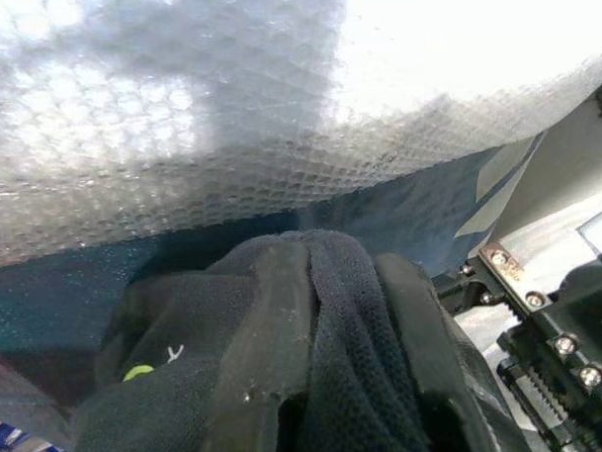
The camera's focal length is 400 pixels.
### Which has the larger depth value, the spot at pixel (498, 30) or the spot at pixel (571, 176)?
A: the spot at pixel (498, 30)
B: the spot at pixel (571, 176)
B

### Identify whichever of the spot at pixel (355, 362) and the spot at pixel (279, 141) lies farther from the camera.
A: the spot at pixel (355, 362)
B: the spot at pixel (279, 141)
B

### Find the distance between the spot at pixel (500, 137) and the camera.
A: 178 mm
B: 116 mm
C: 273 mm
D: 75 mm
C

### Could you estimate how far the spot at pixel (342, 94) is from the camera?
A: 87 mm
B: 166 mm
B

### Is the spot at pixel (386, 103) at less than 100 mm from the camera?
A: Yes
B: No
B

